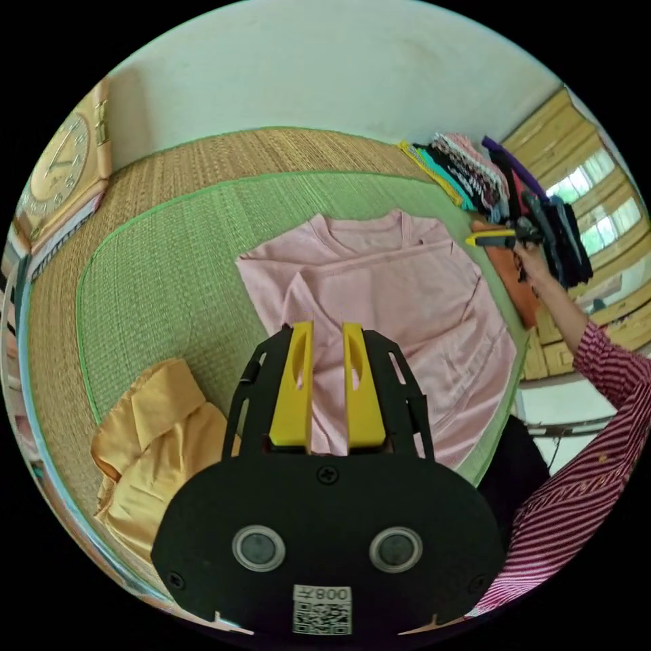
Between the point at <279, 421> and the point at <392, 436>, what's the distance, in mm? approx. 43 mm
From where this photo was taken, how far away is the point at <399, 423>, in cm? approx. 6.5 cm
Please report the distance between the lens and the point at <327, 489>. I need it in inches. approx. 1.7 in
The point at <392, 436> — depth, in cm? approx. 6.2 cm
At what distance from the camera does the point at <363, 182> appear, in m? approx. 0.379 m
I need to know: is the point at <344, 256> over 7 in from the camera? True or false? true
